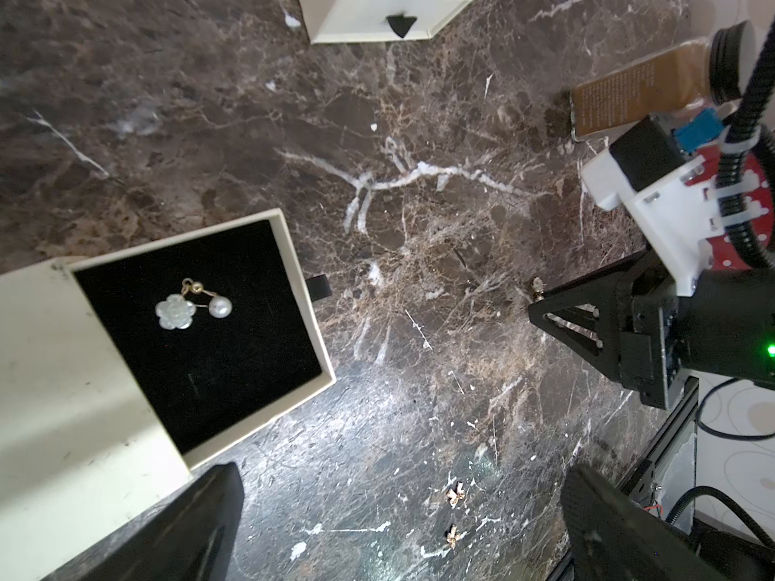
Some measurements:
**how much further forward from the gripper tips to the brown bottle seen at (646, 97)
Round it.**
21 cm along the approach axis.

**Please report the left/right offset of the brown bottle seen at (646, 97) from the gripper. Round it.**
18 cm to the right to line up with the brown bottle seen at (646, 97).

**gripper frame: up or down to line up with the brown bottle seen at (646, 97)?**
For pointing at the brown bottle seen at (646, 97), the required vertical shift in the tool frame is up.

